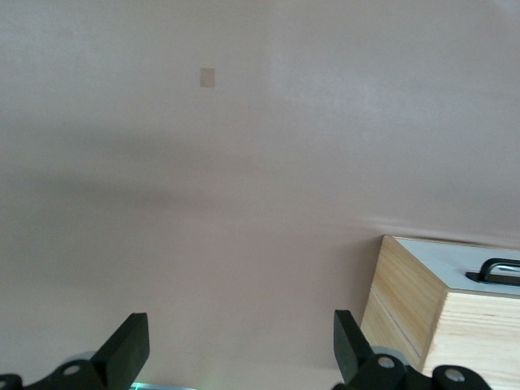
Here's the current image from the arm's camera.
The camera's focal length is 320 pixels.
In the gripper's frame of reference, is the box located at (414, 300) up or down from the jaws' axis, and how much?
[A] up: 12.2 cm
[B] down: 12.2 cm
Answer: B
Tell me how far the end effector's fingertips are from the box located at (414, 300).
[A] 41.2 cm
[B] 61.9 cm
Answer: A
